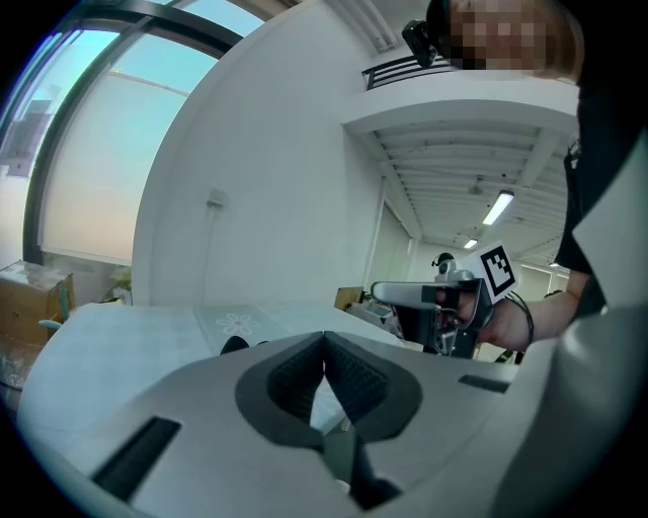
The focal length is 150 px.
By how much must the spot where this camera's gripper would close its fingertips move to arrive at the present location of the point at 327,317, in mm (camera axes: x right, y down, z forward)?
(9, 253, 645)

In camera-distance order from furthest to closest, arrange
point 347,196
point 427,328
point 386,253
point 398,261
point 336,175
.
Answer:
point 398,261, point 386,253, point 347,196, point 336,175, point 427,328

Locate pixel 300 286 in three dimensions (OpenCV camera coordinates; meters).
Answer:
(-0.201, 0.245, 1.260)

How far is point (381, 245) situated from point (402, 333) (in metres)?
2.776

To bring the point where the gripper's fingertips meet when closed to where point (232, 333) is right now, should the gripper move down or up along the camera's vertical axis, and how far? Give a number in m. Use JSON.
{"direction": "down", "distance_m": 0.197}

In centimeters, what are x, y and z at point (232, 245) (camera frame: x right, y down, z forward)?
(-52.9, -7.1, 80.3)

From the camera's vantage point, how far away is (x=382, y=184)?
211.4 centimetres

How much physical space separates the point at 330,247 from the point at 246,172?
95.3 centimetres

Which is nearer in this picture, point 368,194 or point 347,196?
point 347,196

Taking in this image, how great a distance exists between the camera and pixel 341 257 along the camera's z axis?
1.645 m

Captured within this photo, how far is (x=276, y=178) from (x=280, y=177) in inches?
1.32

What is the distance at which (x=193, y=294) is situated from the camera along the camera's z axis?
0.673m

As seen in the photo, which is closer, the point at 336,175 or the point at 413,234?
the point at 336,175

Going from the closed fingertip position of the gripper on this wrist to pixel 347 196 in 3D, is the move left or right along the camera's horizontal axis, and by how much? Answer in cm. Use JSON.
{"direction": "right", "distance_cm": 24.0}

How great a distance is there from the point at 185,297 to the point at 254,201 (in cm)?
67.5

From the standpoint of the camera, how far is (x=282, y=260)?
1.088 meters

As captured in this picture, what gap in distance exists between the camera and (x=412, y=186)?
7.919 feet

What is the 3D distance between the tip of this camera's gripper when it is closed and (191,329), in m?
0.526

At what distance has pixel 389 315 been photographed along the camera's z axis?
5.206 feet

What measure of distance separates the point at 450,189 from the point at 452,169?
22.59 inches

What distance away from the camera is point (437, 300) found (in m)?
0.148

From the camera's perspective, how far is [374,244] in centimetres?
214.1

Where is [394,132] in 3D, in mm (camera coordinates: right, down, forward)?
(832, -1496, 1416)

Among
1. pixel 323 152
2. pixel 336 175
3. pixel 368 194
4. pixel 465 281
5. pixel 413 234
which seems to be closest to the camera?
pixel 465 281

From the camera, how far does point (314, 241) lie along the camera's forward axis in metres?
1.290

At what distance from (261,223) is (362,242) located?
4.510ft

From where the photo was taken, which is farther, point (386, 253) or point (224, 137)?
point (386, 253)
